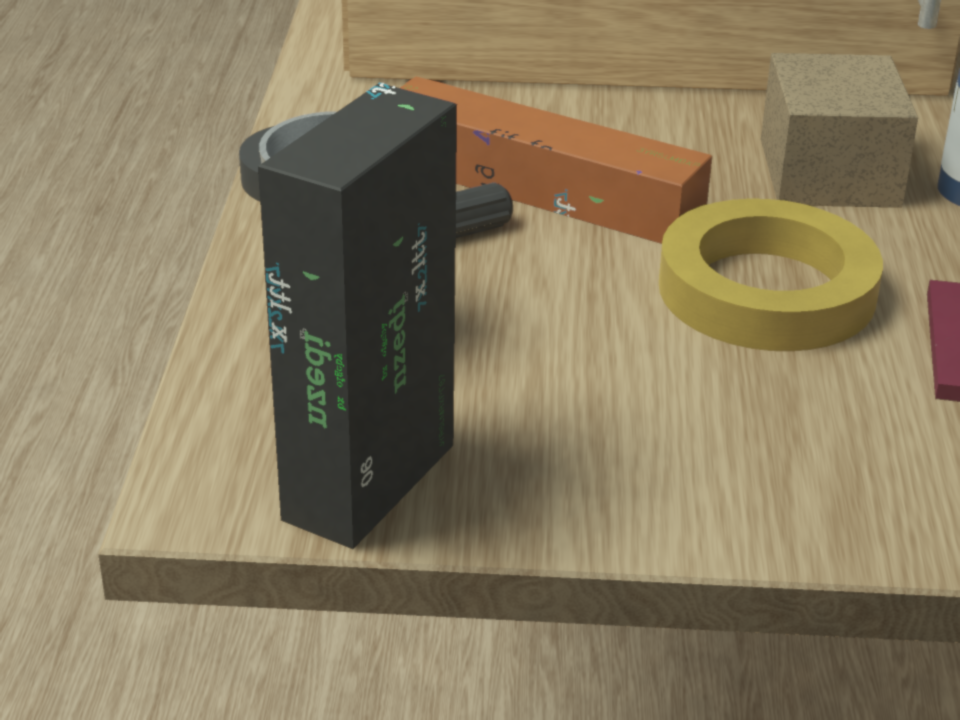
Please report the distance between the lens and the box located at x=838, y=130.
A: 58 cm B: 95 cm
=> B: 95 cm
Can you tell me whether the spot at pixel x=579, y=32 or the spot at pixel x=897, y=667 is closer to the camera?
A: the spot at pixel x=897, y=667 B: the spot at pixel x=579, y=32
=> B: the spot at pixel x=579, y=32
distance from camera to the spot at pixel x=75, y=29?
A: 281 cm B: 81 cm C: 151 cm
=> A: 281 cm
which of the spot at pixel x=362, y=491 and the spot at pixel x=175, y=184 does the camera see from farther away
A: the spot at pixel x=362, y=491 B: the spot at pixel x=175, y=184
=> B: the spot at pixel x=175, y=184
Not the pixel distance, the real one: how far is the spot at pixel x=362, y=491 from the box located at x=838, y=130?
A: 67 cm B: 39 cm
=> B: 39 cm
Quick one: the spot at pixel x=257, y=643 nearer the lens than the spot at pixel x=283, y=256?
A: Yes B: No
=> B: No
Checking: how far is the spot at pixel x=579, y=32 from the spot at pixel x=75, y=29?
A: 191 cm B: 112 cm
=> A: 191 cm
